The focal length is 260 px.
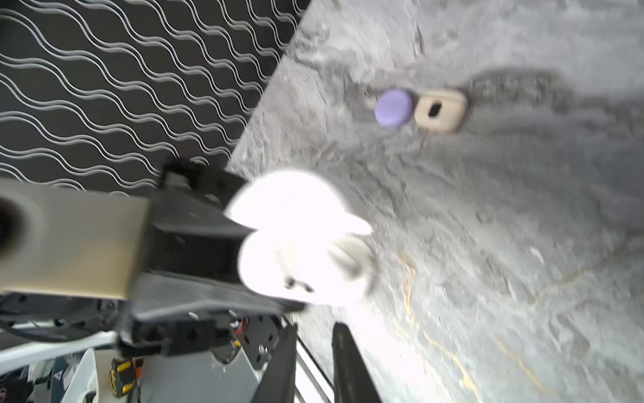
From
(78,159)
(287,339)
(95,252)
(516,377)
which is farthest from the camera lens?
(78,159)

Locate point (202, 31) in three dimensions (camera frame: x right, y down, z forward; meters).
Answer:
(-0.233, -0.309, 0.487)

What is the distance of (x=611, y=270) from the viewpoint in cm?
21.6

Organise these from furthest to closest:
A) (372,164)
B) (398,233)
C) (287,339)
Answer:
(372,164) → (398,233) → (287,339)

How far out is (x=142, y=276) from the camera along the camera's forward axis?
0.398ft

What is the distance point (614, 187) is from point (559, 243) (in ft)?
0.191

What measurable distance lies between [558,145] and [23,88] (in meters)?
0.688

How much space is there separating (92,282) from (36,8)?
46.8 cm

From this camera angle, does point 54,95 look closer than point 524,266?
No

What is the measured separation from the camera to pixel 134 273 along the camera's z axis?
0.133 metres

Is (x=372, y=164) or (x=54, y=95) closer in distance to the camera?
(x=372, y=164)

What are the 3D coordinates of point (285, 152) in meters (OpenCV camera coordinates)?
(-0.068, -0.085, 0.472)

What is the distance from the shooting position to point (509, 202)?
0.861 feet

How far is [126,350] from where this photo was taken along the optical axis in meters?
0.130

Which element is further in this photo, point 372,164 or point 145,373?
point 145,373

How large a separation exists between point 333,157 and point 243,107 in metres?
0.327

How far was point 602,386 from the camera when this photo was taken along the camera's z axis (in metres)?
0.207

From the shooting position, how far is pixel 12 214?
8.7 centimetres

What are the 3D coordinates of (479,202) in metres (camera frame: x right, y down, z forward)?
(0.164, 0.000, 0.277)

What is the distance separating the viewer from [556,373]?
0.221 m

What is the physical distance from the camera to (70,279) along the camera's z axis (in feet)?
0.376

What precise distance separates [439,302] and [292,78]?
0.437 meters

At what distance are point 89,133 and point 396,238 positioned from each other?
1.767 feet
